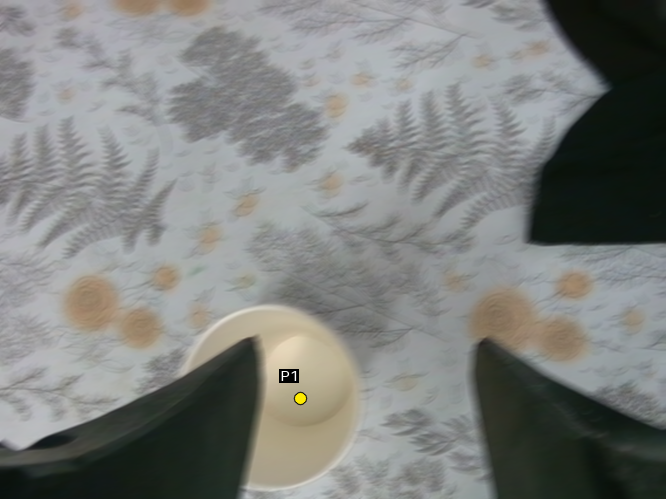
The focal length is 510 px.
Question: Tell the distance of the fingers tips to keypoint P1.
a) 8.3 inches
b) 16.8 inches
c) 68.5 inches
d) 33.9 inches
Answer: a)

